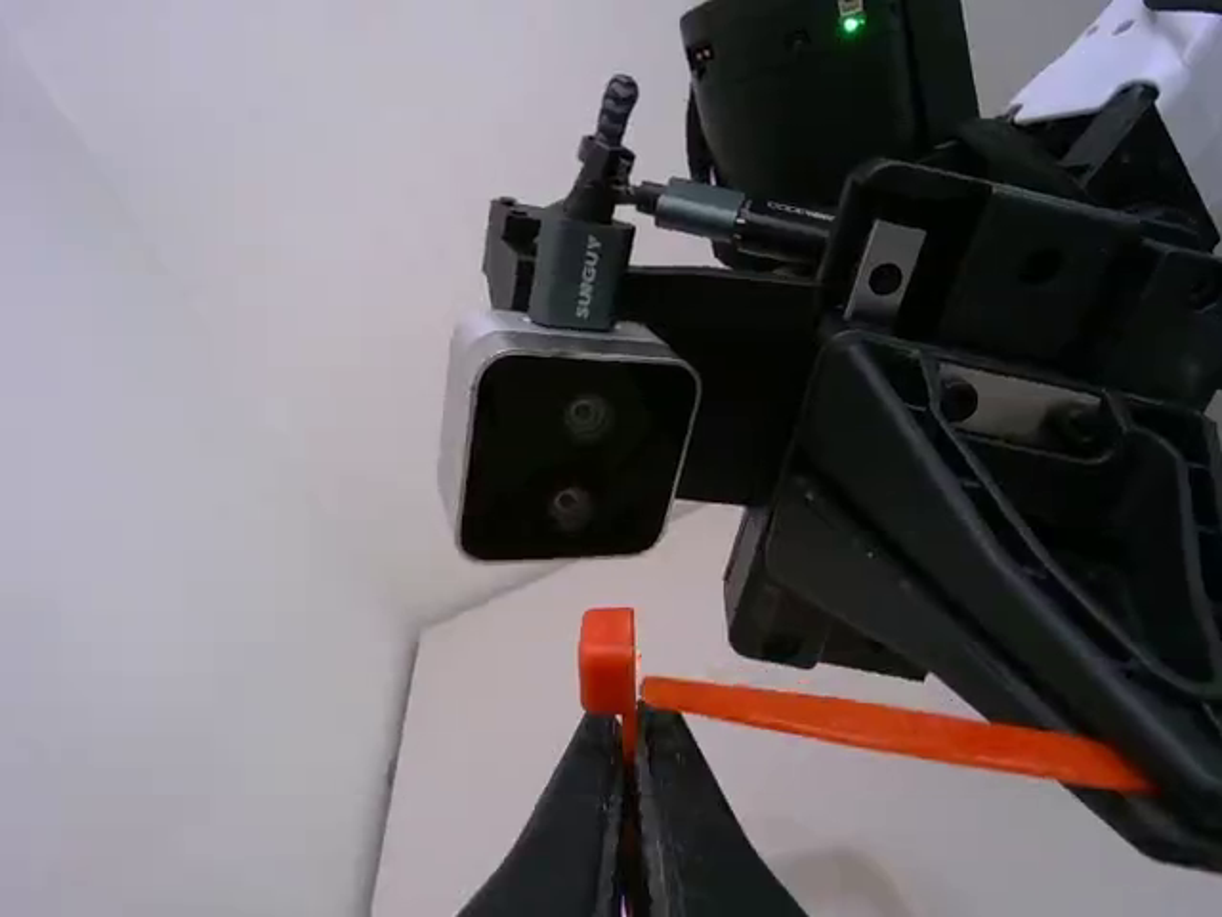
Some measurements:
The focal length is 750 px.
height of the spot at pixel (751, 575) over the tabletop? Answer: Around 37.5 cm.
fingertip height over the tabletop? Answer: Around 39.6 cm.
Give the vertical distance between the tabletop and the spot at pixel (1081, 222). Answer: Around 41.7 cm.
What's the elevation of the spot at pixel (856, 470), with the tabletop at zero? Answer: Around 40.2 cm.
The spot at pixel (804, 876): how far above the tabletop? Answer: Around 0.0 cm.
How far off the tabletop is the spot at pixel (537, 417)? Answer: Around 42.5 cm.
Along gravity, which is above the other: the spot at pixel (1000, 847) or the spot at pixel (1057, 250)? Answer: The spot at pixel (1057, 250).
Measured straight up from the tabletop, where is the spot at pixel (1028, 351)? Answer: Around 39.9 cm.
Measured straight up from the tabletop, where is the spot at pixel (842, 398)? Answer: Around 41.0 cm.
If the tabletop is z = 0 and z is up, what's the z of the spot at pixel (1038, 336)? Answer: Around 40.1 cm.
